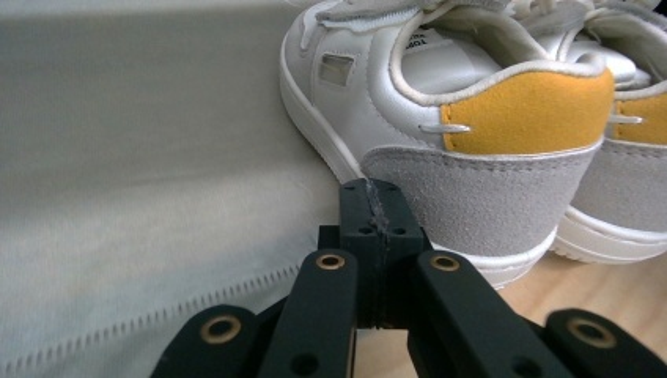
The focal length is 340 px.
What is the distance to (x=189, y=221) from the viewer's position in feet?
0.41

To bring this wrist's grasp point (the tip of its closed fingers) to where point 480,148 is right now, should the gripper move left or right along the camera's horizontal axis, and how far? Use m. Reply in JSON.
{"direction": "right", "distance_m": 0.025}

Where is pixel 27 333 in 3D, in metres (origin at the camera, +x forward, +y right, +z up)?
(0.098, -0.088, -0.041)

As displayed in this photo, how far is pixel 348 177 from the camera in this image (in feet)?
0.40

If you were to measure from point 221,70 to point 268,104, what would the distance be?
0.03 meters

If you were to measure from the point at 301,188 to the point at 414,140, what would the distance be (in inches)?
2.54

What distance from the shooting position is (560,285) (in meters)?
0.13

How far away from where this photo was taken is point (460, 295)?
0.204ft

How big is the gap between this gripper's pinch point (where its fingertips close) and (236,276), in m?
0.05

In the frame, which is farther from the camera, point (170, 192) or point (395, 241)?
point (170, 192)

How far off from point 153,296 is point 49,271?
0.112 feet

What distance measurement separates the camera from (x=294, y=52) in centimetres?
14.4

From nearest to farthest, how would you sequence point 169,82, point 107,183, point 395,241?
point 395,241
point 107,183
point 169,82

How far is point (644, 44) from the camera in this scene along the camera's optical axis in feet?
0.31

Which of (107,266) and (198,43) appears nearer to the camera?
(107,266)

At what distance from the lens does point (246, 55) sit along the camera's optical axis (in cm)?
18.5

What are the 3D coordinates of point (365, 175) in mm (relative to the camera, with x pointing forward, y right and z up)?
(112, 10, 4)

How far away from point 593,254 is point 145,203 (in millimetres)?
172

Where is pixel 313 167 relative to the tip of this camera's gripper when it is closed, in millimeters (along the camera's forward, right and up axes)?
(34, -18, 17)

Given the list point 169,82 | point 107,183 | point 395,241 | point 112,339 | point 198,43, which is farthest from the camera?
point 198,43

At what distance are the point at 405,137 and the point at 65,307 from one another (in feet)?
0.37

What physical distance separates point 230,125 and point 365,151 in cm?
7.7

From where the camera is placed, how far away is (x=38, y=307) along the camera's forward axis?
10.2 centimetres

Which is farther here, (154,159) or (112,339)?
(154,159)

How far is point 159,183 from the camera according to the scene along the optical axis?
13.2 cm

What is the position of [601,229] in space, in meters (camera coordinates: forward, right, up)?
(0.122, 0.097, -0.014)

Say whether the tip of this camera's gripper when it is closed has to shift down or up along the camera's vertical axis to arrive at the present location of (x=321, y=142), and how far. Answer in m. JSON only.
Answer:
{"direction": "up", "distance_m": 0.027}
